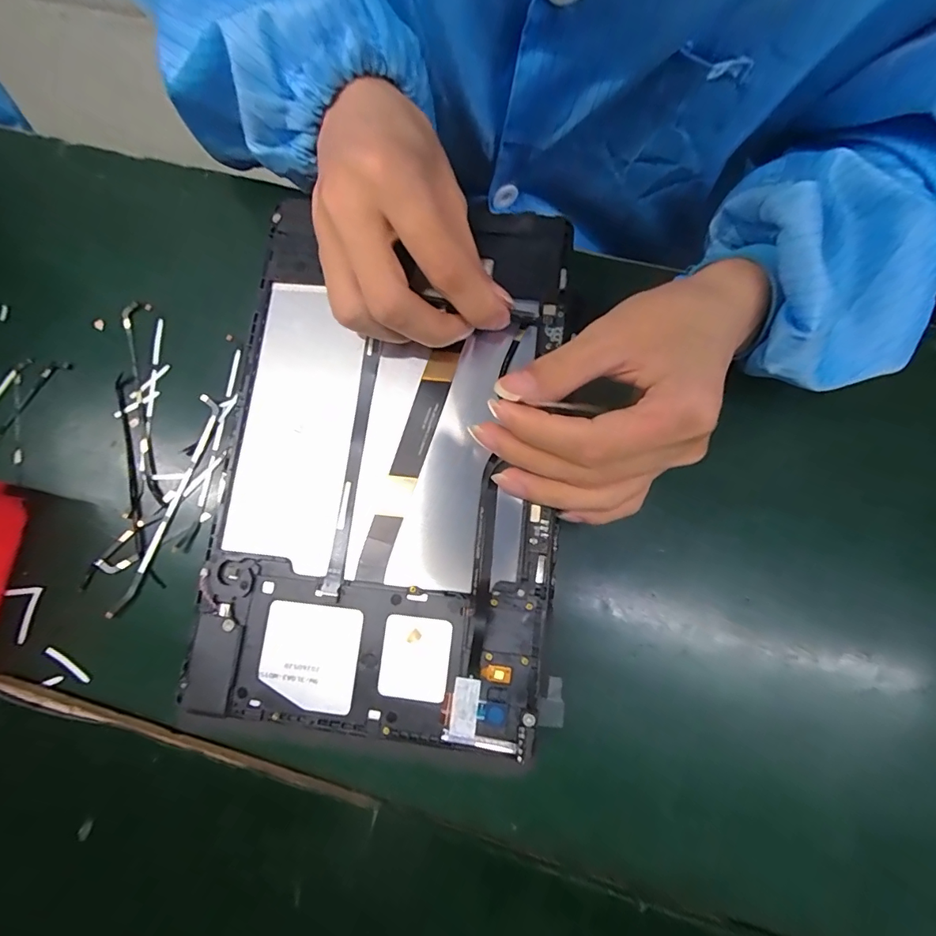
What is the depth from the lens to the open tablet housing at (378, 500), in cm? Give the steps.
Opposite edges: (477, 207), (477, 769)
Real size parallel to the image plane ≈ 25.3 cm
Apparent size = 769 - 207 = 562 px
Focal length ≈ 470 px
Depth = focal length * real size / apparent size = 470 * 25.3 / 562 = 21.2 cm
